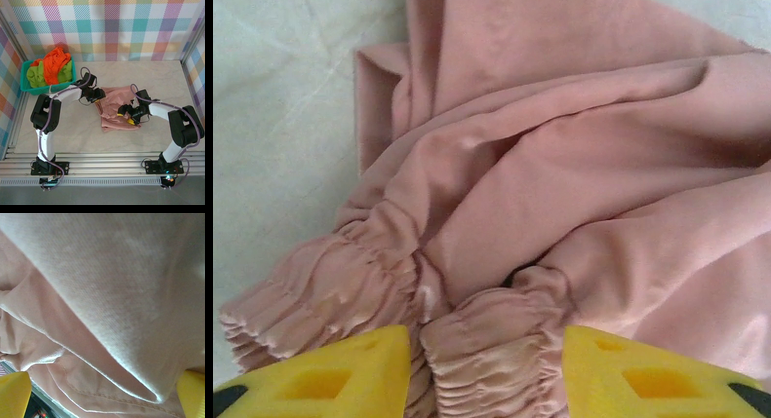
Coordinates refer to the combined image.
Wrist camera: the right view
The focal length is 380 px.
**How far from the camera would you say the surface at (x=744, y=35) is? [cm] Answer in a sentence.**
The distance from the camera to the surface at (x=744, y=35) is 22.0 cm.

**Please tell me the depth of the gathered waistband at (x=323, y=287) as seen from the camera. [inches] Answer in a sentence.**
The gathered waistband at (x=323, y=287) appears at a camera distance of 3.7 in.

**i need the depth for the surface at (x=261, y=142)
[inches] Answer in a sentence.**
The range from the camera to the surface at (x=261, y=142) is 3.8 in.

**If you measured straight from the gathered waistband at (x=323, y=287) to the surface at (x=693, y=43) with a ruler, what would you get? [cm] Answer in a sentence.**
A straight line from the gathered waistband at (x=323, y=287) to the surface at (x=693, y=43) would be 16.0 cm long.

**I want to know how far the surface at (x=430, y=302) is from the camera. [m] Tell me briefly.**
The surface at (x=430, y=302) is at a depth of 0.106 m.

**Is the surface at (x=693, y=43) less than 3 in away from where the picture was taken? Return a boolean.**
false

